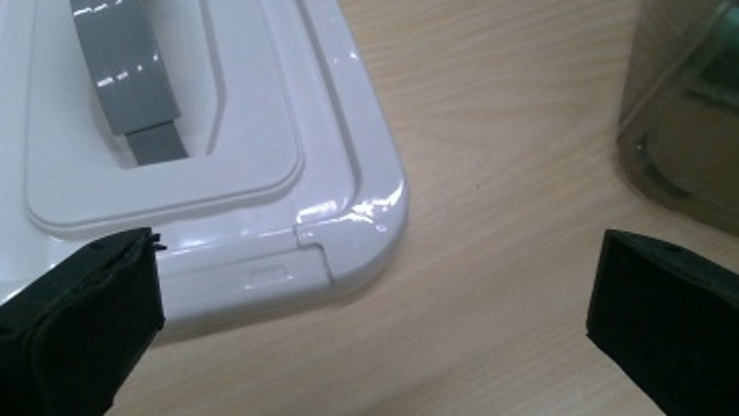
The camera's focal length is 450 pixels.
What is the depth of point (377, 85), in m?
0.202
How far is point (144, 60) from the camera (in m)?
0.151
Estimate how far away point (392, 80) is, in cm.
20.4
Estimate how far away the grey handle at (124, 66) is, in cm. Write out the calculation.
Real size ≈ 2.5 cm
Edges: (90, 77), (160, 56)
Size in the image = √((160 − 90)² + (77 − 56)²) = 73 px
Depth = focal length × real size ÷ size in the image = 450 × 2.5 ÷ 73 = 15.4 cm
